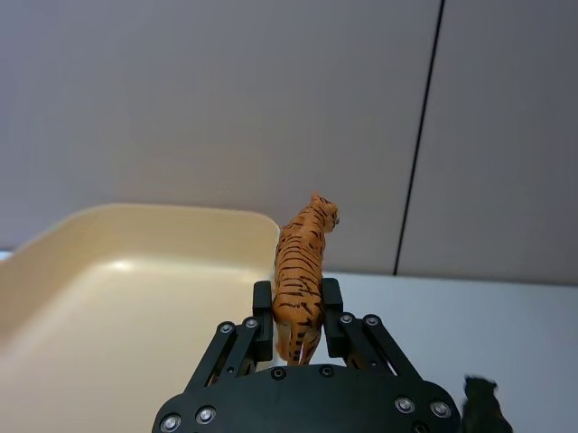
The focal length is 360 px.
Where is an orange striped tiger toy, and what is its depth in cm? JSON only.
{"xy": [302, 262], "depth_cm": 16.8}
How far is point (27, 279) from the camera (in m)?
0.349
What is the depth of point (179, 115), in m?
0.380
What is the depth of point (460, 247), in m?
0.428
